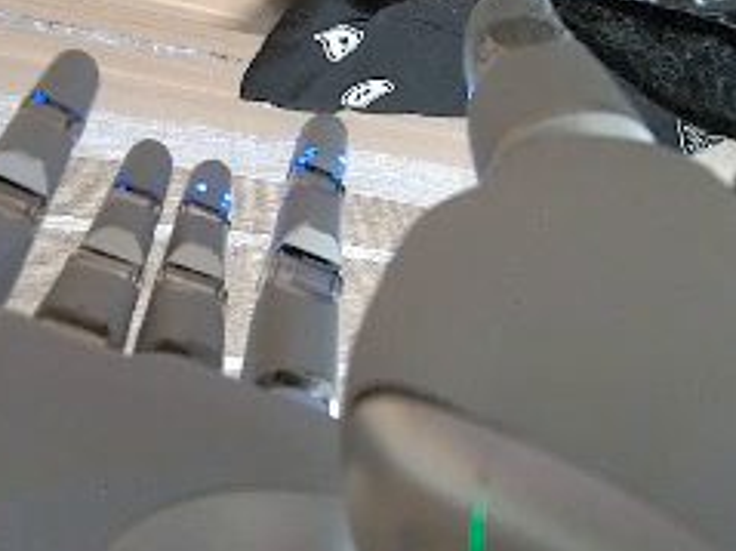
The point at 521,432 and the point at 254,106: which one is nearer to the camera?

The point at 521,432

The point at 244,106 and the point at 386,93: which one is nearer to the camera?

The point at 386,93

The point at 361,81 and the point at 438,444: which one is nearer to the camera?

The point at 438,444

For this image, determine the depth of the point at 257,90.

0.278 m

